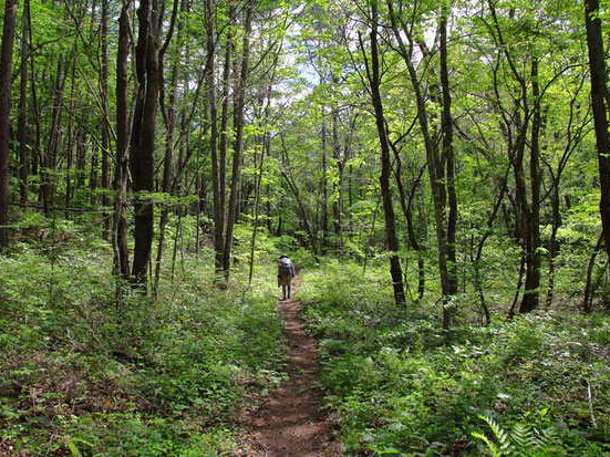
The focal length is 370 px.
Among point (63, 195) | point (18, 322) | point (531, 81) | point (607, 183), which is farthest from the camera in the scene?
point (63, 195)

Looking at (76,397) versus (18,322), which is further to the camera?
(18,322)

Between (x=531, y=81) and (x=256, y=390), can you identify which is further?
(x=531, y=81)

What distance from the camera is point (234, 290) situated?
11.9m

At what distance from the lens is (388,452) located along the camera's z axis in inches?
132

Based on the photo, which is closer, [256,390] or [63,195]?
[256,390]

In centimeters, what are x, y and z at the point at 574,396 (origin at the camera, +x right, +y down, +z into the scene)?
(304, 190, 427)

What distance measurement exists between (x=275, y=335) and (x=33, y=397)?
209 inches

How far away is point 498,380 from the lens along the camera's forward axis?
463 cm

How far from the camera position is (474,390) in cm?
434

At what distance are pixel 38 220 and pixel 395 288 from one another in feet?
28.3

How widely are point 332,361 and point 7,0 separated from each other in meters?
11.9

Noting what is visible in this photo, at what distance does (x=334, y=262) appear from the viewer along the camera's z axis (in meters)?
17.9

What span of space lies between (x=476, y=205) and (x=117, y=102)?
992 cm

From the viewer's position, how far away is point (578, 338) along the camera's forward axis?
6.24 metres

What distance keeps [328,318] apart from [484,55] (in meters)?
8.10

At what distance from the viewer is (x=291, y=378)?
249 inches

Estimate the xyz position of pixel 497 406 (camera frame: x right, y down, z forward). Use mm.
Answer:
(2108, 1955, 4114)

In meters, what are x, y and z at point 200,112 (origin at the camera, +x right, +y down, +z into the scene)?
(-4.03, -4.49, 14.12)

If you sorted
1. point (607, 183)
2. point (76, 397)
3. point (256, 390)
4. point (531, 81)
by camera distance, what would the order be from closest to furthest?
point (76, 397) < point (256, 390) < point (607, 183) < point (531, 81)

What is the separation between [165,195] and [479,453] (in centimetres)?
522

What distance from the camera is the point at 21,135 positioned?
1287 cm

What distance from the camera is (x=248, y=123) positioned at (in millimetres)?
16861
